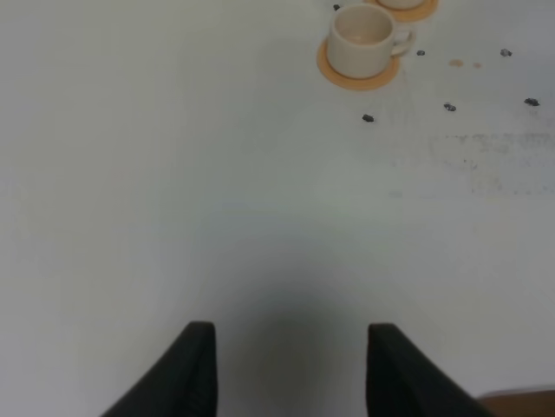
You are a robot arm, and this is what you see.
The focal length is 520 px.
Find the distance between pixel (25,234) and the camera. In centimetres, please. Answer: Somewhere near 38.0 centimetres.
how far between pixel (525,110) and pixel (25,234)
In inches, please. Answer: They're about 16.4 inches apart.
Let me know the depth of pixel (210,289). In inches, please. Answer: It's 14.2 inches away.
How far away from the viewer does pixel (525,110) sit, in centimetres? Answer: The camera is 46.0 centimetres from pixel (525,110).
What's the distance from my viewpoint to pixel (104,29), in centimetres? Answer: I'd estimate 50.2 centimetres.
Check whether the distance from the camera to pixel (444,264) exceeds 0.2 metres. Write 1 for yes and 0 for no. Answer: 1
